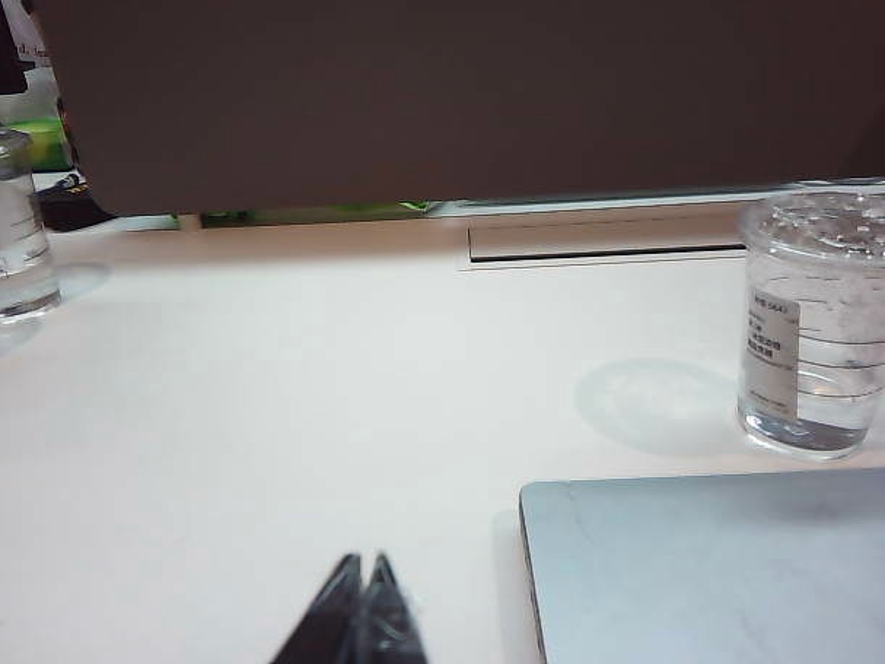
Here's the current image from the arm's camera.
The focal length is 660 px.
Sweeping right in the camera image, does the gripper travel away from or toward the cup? toward
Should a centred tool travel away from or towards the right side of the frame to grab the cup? towards
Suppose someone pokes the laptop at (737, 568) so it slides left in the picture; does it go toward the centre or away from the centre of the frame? toward the centre
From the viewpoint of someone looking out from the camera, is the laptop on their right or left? right
